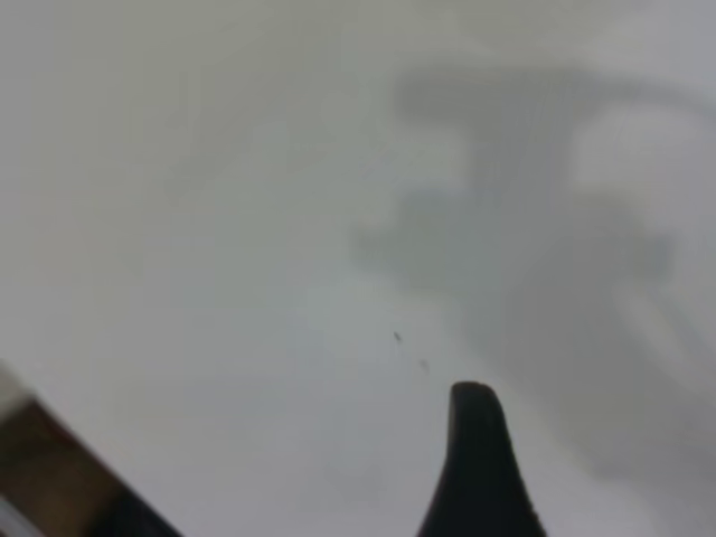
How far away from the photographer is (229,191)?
15.38 inches

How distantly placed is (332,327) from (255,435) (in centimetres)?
9.4

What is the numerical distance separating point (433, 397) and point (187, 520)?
0.199m

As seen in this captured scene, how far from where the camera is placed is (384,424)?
41.2 centimetres

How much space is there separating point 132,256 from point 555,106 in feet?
0.844

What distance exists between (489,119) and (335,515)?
26.3 centimetres

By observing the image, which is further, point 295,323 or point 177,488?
point 177,488

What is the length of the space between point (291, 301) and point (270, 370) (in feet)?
0.160

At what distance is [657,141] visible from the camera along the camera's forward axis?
0.332 metres

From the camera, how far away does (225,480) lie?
17.76 inches

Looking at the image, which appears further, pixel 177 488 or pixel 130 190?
pixel 177 488

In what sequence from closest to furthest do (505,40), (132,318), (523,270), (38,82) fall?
(505,40) → (523,270) → (38,82) → (132,318)

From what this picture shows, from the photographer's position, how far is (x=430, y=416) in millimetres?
403

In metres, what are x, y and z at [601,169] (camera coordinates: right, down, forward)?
(0.117, -0.053, 0.342)

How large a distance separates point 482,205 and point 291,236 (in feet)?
0.357

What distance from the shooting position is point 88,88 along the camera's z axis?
15.44 inches

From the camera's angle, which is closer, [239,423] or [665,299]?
[665,299]

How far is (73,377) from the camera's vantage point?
45.4 centimetres

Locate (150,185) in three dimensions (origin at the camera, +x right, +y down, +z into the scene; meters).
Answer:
(-0.125, -0.053, 0.401)

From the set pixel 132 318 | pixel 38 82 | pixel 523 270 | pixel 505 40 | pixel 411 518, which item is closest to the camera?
pixel 411 518

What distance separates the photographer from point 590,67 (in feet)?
1.082

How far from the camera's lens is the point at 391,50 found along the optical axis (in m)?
0.349

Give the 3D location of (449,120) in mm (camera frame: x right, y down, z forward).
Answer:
(43, -80, 351)
